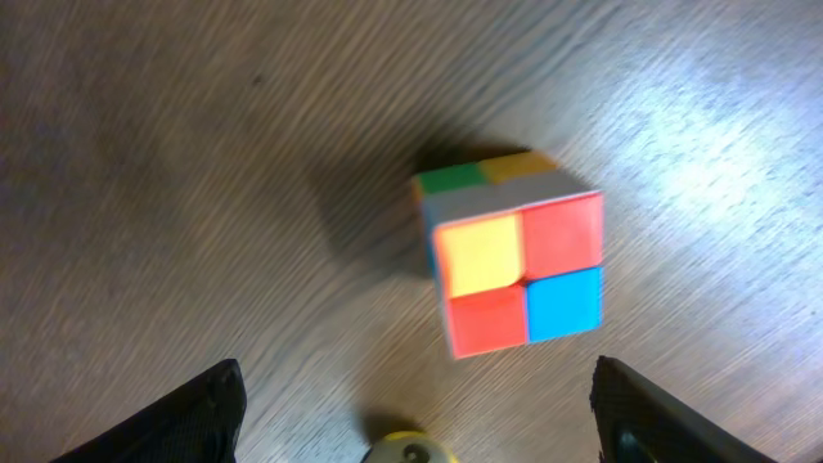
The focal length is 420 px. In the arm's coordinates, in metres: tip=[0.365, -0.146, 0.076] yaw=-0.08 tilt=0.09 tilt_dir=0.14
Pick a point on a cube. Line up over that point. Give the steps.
Cube: at (509, 211)
Going straight down, the gripper lands at: (390, 233)
Gap right in the picture ≈ 0.032 m
Gap up in the picture ≈ 0.028 m
Picture right, in the arm's axes = (cos(yaw), sin(yaw)) = (cos(-0.08), sin(-0.08)) = (0.997, -0.080)
Picture up, in the arm's axes = (-sin(yaw), cos(yaw)) = (0.080, 0.997)
Move = gap right × picture right + gap up × picture up = 0.032 × (0.997, -0.080) + 0.028 × (0.080, 0.997) = (0.034, 0.025) m
New position = tip + move = (0.365, -0.146) + (0.034, 0.025) = (0.399, -0.121) m
Distance to move = √(0.034² + 0.025²) = 0.042 m
Lined up before the move (within 0.02 m)? 0.042 ≥ 0.02, so no
